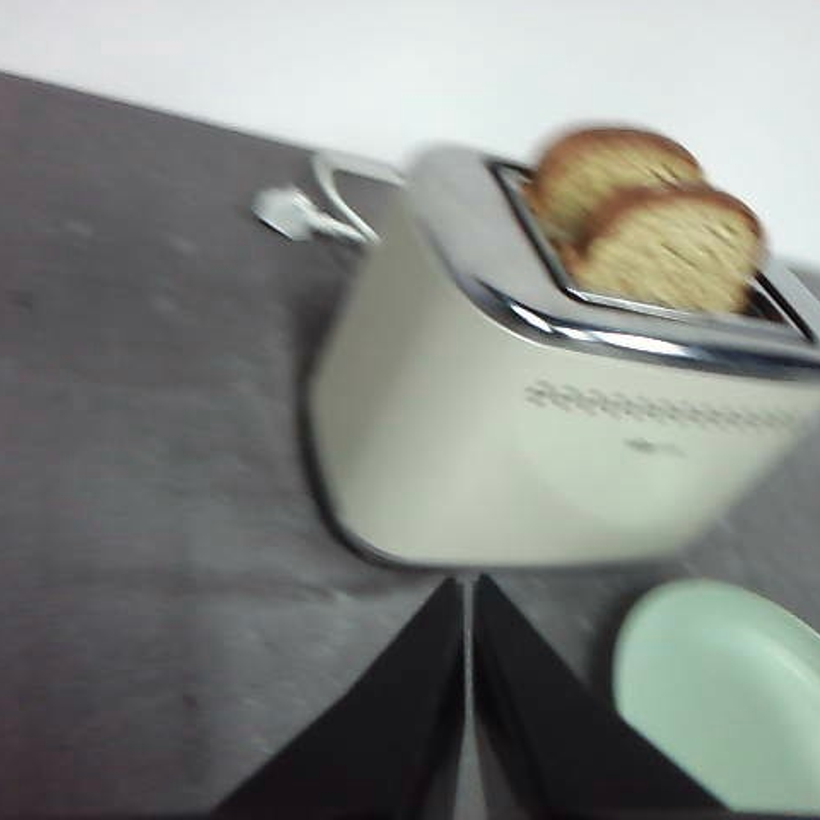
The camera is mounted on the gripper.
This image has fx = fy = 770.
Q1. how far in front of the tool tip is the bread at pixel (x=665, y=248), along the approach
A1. Roughly 25.4 centimetres

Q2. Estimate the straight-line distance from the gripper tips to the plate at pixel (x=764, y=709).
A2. Roughly 40.5 centimetres

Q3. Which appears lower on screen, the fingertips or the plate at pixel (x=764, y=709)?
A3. The plate at pixel (x=764, y=709)

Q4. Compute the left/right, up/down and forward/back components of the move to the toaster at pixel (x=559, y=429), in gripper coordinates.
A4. Right: 3.9 centimetres, then down: 5.8 centimetres, then forward: 21.5 centimetres

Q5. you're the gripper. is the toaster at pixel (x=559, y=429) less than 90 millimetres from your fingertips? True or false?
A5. False

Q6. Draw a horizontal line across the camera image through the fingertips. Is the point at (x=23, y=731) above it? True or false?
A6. False

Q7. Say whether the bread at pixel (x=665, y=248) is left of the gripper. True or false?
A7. False

